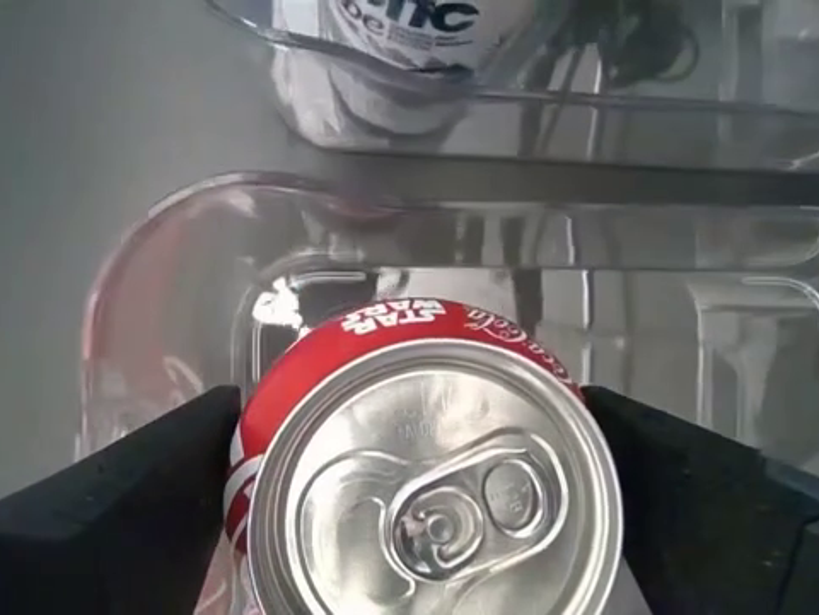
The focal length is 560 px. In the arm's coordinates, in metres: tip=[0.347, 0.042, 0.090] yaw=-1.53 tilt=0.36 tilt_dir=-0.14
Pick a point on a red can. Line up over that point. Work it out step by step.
Red can: pixel (427, 487)
Spot straight below the gripper: (422, 409)
Offset right in the picture ≈ -0.004 m
Offset up in the picture ≈ -0.006 m
Picture right, in the arm's axes = (cos(yaw), sin(yaw)) = (cos(-1.53), sin(-1.53)) = (0.041, -0.999)
Picture up, in the arm's axes = (-sin(yaw), cos(yaw)) = (0.999, 0.041)
Move = offset right × picture right + offset up × picture up = -0.004 × (0.041, -0.999) + (-0.006) × (0.999, 0.041) = (-0.006, 0.004) m
Goal = tip + move = (0.347, 0.042) + (-0.006, 0.004) = (0.341, 0.046) m
Distance to move = √((-0.006)² + 0.004²) = 0.007 m
Lined up before moving (within 0.02 m)? 0.007 < 0.02, so yes
